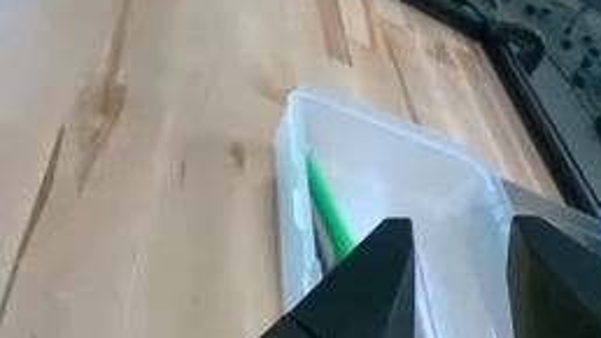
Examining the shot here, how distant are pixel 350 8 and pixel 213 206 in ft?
1.130

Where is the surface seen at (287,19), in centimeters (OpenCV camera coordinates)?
(-0.8, -10.9, 56.0)

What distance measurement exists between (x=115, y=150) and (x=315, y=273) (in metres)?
0.113

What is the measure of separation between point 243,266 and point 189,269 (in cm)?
2.6

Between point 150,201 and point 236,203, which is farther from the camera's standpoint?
point 236,203

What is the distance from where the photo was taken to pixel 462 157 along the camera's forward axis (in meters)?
0.438

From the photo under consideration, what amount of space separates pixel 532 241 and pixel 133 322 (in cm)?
20.9

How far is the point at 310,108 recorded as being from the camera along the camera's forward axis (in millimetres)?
405

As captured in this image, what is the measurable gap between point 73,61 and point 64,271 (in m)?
0.139

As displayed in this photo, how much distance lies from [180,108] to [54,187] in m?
0.102

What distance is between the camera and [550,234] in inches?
3.85

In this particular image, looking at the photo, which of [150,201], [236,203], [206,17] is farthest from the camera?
[206,17]

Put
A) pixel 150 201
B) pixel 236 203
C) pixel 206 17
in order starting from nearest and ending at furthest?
pixel 150 201 → pixel 236 203 → pixel 206 17

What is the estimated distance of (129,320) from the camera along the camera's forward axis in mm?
281

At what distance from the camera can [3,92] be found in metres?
0.344

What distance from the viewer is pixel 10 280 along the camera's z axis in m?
0.270

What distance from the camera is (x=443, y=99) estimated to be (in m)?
0.601

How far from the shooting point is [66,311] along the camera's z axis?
271 mm

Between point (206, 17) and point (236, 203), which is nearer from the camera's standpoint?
point (236, 203)

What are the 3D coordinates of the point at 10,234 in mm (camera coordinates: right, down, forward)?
(-101, 23, 286)

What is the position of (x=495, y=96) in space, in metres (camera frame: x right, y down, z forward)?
(0.176, -0.065, 0.670)

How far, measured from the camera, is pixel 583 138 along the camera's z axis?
3.328 m
